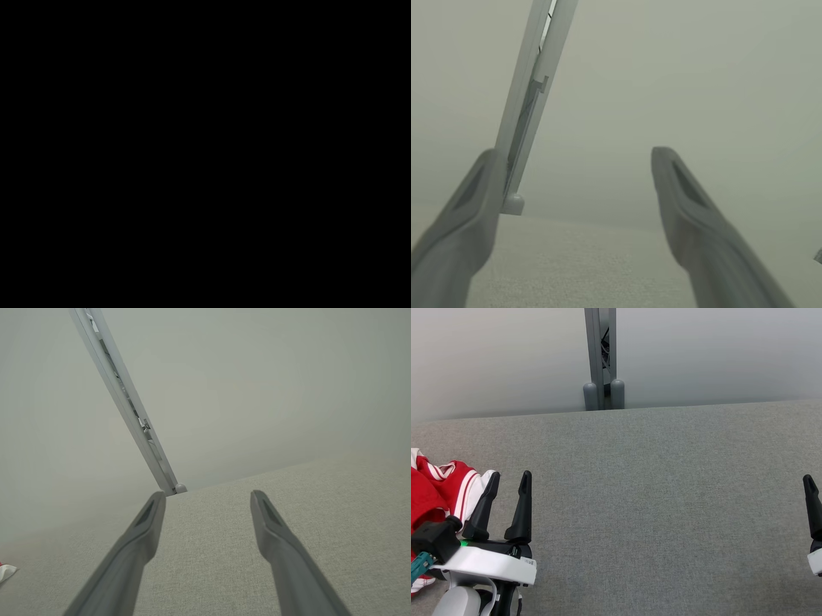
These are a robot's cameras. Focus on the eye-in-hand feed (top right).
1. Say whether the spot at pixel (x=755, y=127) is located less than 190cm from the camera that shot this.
yes
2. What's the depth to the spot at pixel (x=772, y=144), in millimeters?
933mm
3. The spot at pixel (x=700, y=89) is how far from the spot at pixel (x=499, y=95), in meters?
0.426m
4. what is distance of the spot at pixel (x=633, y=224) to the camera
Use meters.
0.908m
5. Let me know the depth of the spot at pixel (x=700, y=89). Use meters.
0.802m
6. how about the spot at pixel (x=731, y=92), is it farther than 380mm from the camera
yes
